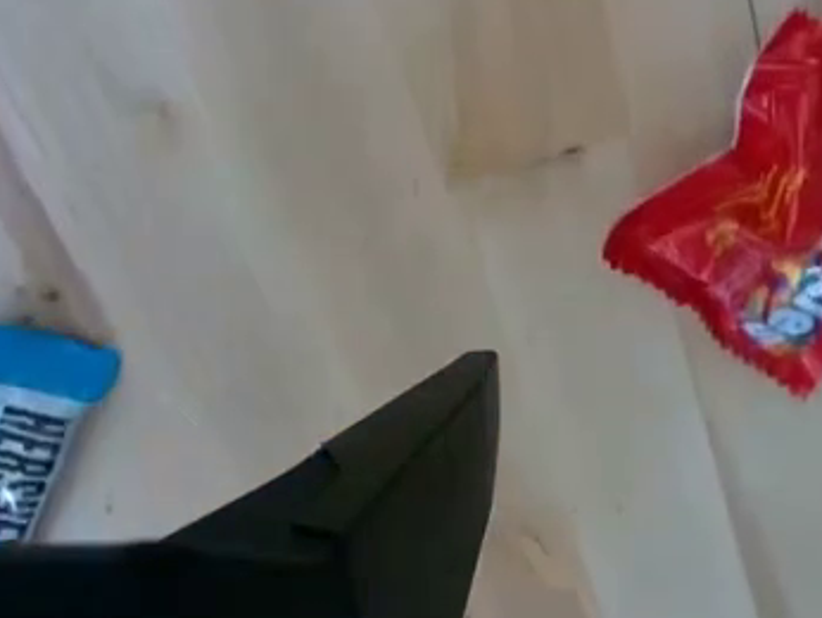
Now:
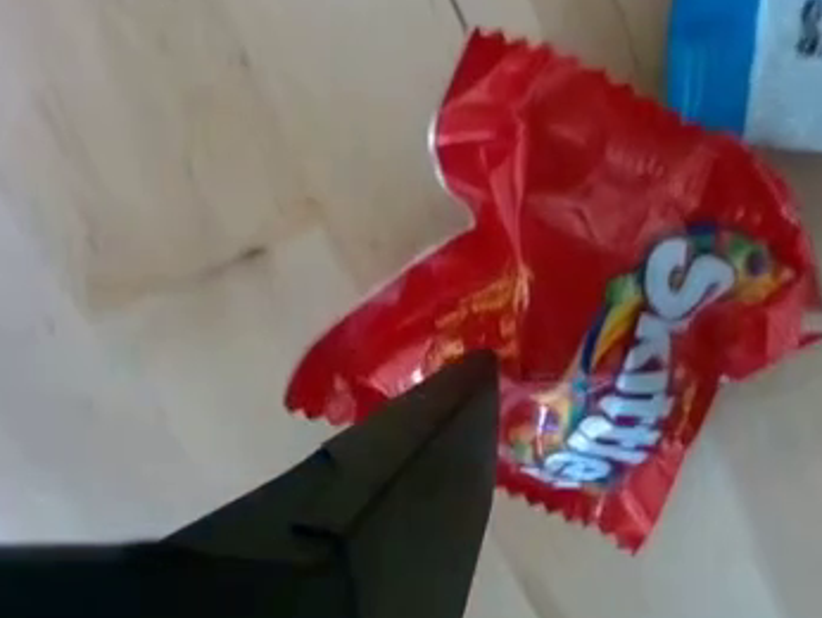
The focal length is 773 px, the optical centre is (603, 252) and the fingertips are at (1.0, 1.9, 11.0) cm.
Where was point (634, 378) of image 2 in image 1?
out of view
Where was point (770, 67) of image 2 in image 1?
out of view
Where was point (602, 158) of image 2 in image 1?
out of view
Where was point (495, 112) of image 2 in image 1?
[794, 65]
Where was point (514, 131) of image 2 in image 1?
[805, 79]
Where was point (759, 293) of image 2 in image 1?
out of view
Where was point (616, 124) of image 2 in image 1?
out of view
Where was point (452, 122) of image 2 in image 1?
[764, 68]
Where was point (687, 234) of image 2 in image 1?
out of view
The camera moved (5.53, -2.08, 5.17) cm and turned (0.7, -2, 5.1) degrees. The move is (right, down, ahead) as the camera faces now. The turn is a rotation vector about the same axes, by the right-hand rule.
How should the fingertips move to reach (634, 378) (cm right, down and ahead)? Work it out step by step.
In image 1: out of view, so can't triangulate
Depth ≈ 11.3 cm
Right of the camera = (x − centre x) × depth ÷ focal length = (634 − 603) × 11.3 ÷ 773 = 0.5 cm
Down from the camera = (y − centre y) × depth ÷ focal length = (378 − 252) × 11.3 ÷ 773 = 1.8 cm
Offset = (right, down, depth) − fingertips = (0.5, 1.8, 11.3) − (1.0, 1.9, 11.0) = (-0.5, -0.1, 0.3) cm
Between the fingers? yes
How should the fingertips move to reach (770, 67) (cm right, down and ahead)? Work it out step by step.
In image 1: out of view, so can't triangulate
Depth ≈ 11.4 cm
Right of the camera = (x − centre x) × depth ÷ focal length = (770 − 603) × 11.4 ÷ 773 = 2.5 cm
Down from the camera = (y − centre y) × depth ÷ focal length = (67 − 252) × 11.4 ÷ 773 = -2.7 cm
Offset = (right, down, depth) − fingertips = (2.5, -2.7, 11.4) − (1.0, 1.9, 11.0) = (1.5, -4.6, 0.4) cm
Between the fingers? no
